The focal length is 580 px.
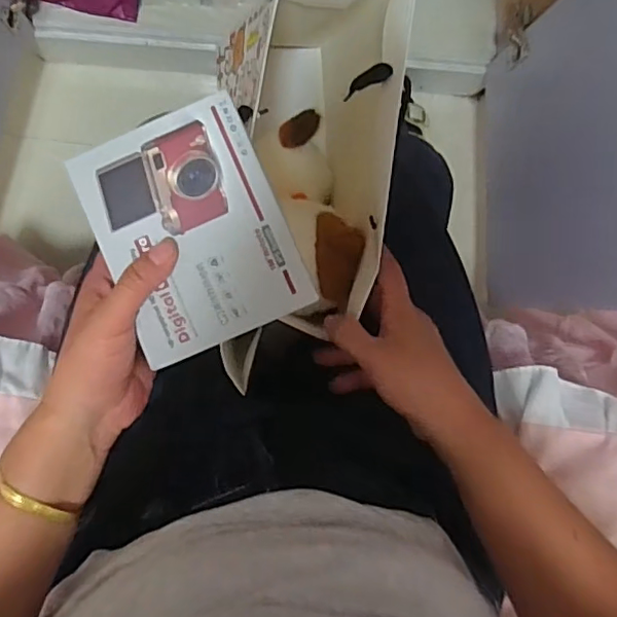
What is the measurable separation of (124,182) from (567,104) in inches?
26.00

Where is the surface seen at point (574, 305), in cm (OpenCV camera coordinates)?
(37.5, -1.2, 88.4)

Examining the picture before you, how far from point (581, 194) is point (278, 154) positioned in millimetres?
494

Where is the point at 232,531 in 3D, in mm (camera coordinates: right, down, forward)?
(-43, 118, 339)

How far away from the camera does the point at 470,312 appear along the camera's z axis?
534 millimetres

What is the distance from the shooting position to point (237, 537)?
13.11 inches

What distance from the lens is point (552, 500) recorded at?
14.76 inches

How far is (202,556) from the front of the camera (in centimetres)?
32.3

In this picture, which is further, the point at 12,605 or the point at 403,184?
the point at 403,184

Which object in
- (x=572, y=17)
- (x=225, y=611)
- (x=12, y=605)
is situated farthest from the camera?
(x=572, y=17)

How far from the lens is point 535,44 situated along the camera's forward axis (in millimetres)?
784

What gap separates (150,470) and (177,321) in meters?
0.122

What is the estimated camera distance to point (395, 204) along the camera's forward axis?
20.99 inches

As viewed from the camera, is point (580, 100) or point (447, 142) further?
point (447, 142)

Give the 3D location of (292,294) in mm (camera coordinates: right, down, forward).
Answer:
(-11, -10, 347)

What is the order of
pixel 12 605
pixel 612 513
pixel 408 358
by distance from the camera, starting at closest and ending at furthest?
pixel 12 605 → pixel 408 358 → pixel 612 513

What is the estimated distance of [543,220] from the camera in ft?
2.830

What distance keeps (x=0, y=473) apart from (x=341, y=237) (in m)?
0.286

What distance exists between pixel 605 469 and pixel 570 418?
0.049 m

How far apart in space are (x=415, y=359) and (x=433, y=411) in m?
0.035

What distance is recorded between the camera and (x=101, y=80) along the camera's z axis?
996 millimetres

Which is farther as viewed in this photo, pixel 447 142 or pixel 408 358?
pixel 447 142

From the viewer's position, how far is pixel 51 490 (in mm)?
335
